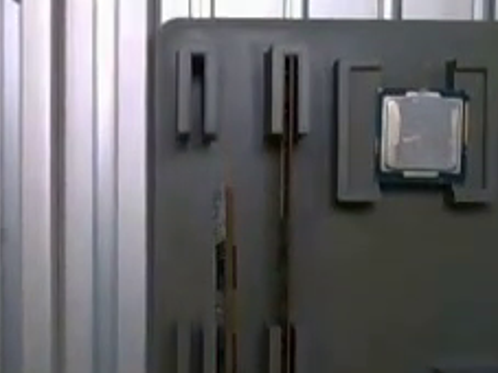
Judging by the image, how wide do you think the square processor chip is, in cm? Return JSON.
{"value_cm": 3.4}

